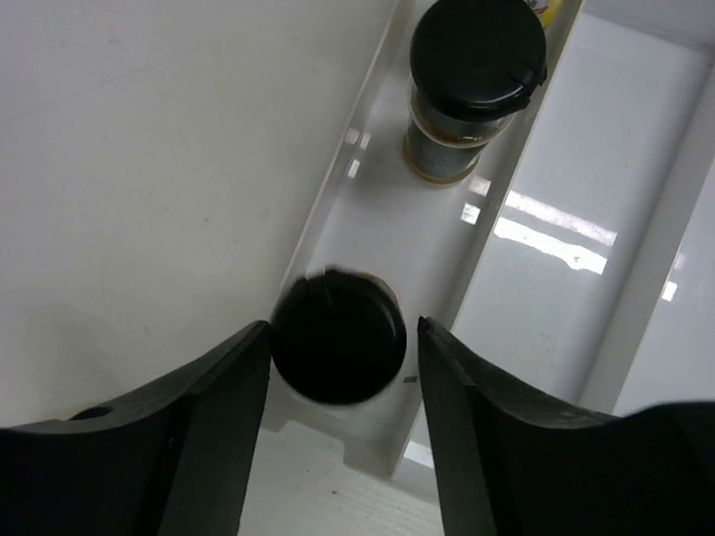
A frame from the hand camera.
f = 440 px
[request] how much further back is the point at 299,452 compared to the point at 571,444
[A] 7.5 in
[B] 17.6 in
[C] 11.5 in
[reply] A
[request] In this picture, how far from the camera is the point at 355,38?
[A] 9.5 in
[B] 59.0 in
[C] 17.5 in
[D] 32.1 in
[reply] A
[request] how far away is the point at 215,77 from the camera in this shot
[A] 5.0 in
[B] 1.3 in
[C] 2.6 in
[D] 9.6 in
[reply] D
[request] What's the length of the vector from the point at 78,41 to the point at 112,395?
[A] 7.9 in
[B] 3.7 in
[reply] A
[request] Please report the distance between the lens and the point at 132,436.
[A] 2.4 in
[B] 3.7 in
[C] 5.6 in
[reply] A
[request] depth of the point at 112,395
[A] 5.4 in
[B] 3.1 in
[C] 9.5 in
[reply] C
